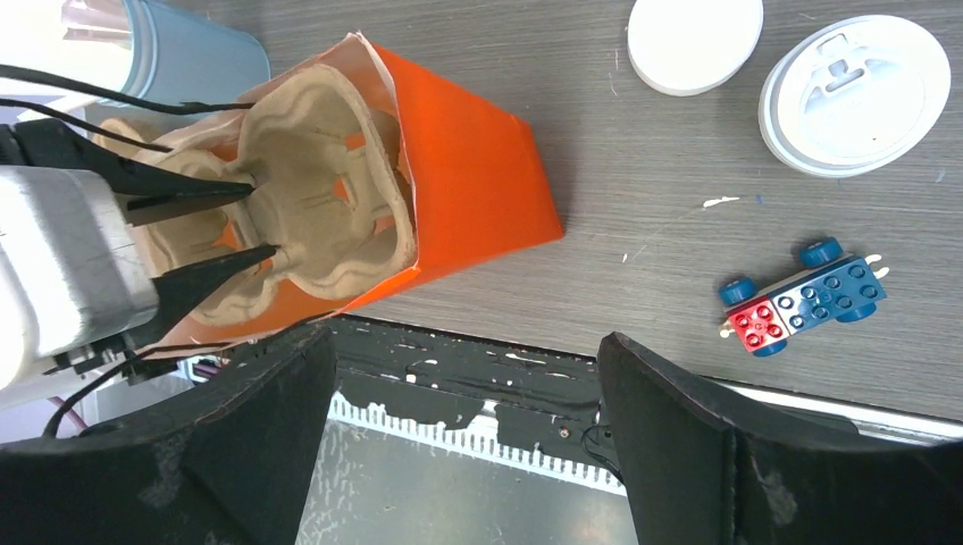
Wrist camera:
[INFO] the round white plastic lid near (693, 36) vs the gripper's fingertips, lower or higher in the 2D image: Higher
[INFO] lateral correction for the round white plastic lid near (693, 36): Right
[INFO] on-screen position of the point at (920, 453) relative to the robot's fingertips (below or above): Below
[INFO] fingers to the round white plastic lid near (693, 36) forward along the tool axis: 29.7 centimeters
